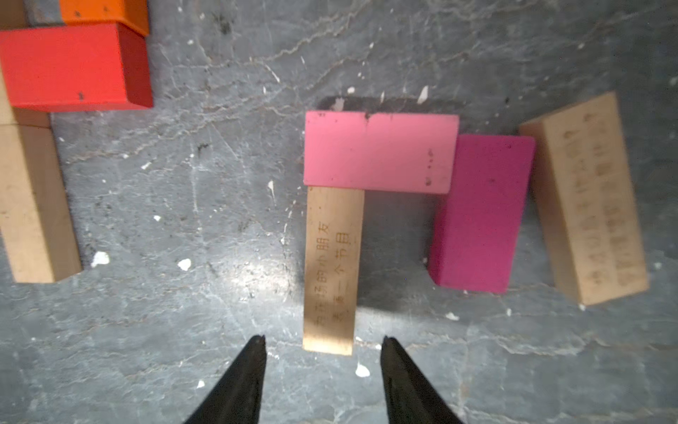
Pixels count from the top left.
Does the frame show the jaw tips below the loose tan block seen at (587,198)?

Yes

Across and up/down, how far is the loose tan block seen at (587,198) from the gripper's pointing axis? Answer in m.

Right: 0.101 m, up: 0.051 m

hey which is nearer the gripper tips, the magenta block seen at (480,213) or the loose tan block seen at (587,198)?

The magenta block

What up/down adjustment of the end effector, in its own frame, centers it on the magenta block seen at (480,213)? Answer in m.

Up: 0.045 m

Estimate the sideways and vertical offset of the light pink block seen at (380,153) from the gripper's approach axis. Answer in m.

Right: 0.021 m, up: 0.065 m

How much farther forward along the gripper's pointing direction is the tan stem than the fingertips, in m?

0.023 m

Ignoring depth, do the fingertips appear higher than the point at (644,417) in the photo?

Yes

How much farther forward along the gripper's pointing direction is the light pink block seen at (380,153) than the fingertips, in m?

0.033 m

